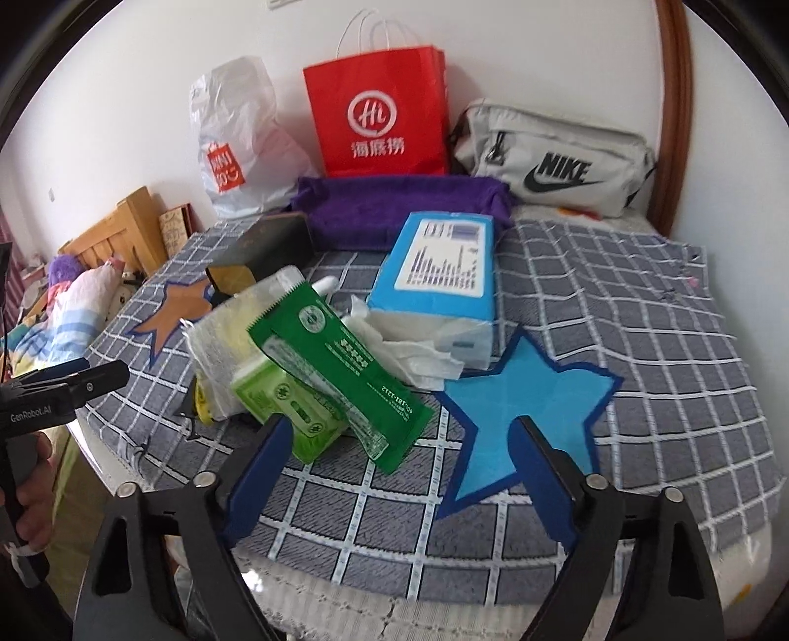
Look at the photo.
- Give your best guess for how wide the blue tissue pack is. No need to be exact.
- 3 in
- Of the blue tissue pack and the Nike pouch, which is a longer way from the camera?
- the Nike pouch
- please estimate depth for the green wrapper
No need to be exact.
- 7 in
